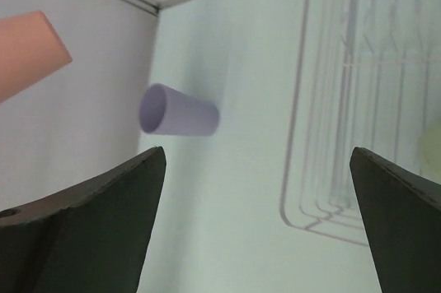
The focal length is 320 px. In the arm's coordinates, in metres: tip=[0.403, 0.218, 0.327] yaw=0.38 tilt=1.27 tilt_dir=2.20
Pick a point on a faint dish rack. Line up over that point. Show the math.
Faint dish rack: at (388, 42)
Spot straight below the gripper: (423, 189)
Error right in the picture ≈ -0.014 m
Error up in the picture ≈ 0.195 m
Picture right, in the arm's axes = (cos(yaw), sin(yaw)) = (cos(0.38), sin(0.38)) = (0.929, 0.371)
Picture up, in the arm's axes = (-sin(yaw), cos(yaw)) = (-0.371, 0.929)
Move = error right × picture right + error up × picture up = -0.014 × (0.929, 0.371) + 0.195 × (-0.371, 0.929) = (-0.085, 0.176) m
New position = tip + move = (0.403, 0.218) + (-0.085, 0.176) = (0.318, 0.394) m
Distance to move = √((-0.085)² + 0.176²) = 0.195 m
Lined up to begin with (within 0.02 m)? 0.195 ≥ 0.02, so no
